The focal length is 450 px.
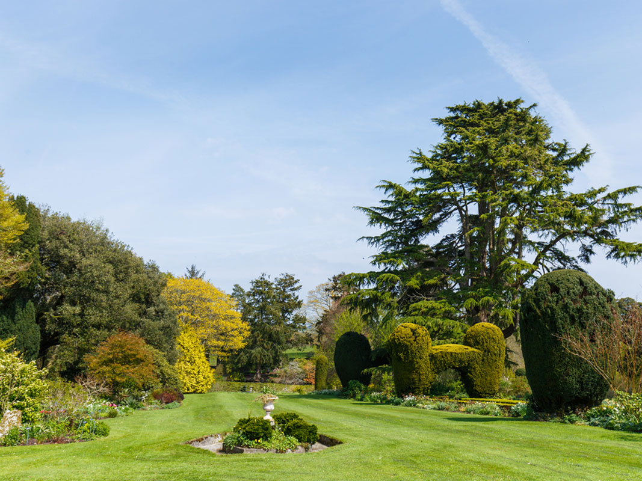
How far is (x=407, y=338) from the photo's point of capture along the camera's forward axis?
801 inches

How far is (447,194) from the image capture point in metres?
25.6

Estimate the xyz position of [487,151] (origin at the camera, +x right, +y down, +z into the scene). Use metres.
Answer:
(9.18, -4.89, 24.67)

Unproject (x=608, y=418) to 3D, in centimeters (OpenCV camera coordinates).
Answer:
(742, 460, 1141)

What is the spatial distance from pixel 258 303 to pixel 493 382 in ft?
117

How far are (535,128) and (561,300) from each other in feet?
57.2

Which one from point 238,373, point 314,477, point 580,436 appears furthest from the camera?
point 238,373

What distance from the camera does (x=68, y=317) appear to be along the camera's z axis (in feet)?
86.6

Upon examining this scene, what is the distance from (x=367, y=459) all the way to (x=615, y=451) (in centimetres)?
443

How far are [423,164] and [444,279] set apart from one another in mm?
6971

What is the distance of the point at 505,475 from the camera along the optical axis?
253 inches

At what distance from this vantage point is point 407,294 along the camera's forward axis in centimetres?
2683

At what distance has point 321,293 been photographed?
58.4 m

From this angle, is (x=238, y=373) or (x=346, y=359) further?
(x=238, y=373)

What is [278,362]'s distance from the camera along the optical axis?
5035cm

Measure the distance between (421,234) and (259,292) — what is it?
28.1 m

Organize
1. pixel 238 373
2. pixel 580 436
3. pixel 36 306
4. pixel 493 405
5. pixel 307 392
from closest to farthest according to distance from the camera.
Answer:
pixel 580 436
pixel 493 405
pixel 36 306
pixel 307 392
pixel 238 373

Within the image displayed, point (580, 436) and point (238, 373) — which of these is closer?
point (580, 436)

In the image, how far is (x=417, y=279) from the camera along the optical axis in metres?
25.4

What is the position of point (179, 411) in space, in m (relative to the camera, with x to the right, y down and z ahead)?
(-6.13, 7.41, 19.84)

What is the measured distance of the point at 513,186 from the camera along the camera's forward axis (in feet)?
82.4

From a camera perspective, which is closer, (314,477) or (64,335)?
(314,477)

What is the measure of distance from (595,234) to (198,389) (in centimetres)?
2997
